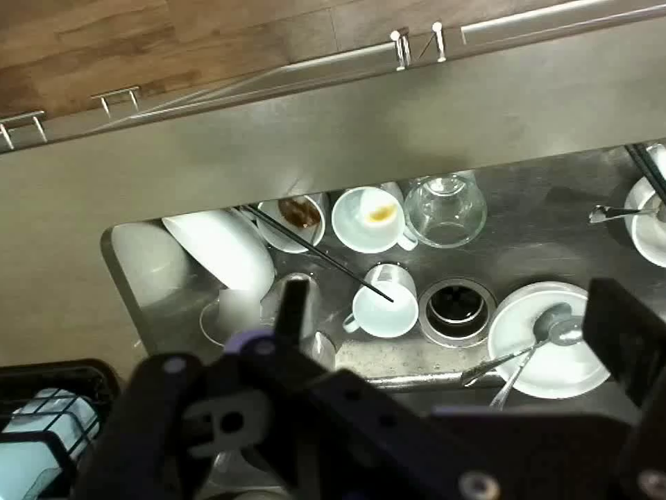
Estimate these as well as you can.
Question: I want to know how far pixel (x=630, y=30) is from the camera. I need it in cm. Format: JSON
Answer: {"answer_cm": 35.9}

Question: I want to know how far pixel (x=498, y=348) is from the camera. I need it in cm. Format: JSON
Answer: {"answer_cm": 66.8}

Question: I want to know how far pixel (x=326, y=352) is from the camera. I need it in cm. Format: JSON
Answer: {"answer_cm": 75.8}

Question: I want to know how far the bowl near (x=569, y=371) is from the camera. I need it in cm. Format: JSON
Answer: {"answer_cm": 65.6}

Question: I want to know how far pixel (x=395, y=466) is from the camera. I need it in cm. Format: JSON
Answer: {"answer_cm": 7.3}

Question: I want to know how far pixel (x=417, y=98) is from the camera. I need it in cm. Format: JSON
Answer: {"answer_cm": 41.6}

